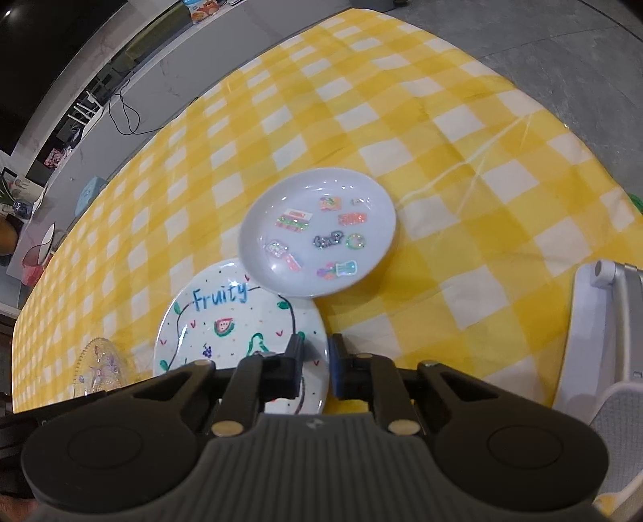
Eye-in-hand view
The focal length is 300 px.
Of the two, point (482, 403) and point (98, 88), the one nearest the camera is point (482, 403).
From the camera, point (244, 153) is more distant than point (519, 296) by 13.1 cm.
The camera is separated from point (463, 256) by 15.4 cm.
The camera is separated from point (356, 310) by 17.1 cm.
